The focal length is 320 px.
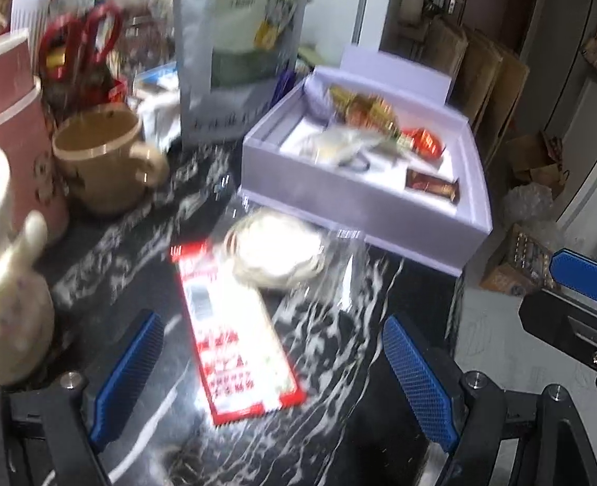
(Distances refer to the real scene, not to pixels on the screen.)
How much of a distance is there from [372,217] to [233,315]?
0.136 meters

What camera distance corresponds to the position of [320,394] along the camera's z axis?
0.624 ft

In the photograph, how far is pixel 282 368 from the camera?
0.628 ft

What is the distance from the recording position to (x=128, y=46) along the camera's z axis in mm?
329

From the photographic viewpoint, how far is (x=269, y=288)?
223mm

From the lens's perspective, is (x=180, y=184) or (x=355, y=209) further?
(x=180, y=184)

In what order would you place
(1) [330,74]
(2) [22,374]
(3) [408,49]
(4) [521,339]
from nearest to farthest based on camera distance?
(2) [22,374] < (1) [330,74] < (4) [521,339] < (3) [408,49]

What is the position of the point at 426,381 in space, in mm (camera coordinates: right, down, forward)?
(37, 40, 81)

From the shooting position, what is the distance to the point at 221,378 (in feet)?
0.589

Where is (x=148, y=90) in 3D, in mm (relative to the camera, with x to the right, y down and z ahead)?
(-166, -171, 303)

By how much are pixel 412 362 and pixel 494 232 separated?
1659mm

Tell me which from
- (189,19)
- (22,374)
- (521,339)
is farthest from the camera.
(521,339)

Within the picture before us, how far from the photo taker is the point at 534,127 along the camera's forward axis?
6.796ft

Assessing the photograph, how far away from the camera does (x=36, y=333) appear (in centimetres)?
13.5

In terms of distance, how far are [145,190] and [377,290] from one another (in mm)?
229

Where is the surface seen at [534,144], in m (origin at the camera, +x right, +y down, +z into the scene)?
(1.365, -0.529, 1.400)

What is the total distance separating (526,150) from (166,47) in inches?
73.18

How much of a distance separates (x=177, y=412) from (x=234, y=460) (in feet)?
0.150

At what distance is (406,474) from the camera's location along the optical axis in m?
0.159

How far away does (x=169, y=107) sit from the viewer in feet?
0.933

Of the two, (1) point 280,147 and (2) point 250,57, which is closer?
(2) point 250,57

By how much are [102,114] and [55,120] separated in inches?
2.27

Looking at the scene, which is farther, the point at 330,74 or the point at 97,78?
the point at 330,74
